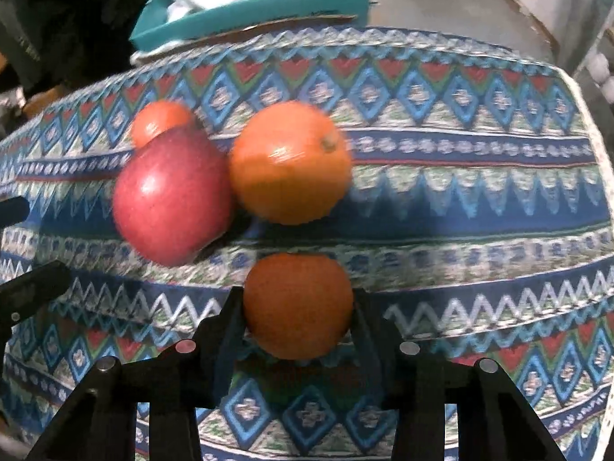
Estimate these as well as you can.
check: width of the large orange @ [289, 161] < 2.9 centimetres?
no
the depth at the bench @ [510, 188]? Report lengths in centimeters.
That's 14.4 centimetres.
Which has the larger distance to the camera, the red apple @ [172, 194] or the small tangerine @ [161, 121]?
The small tangerine.
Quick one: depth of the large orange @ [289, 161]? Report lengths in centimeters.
11.5 centimetres from the camera.
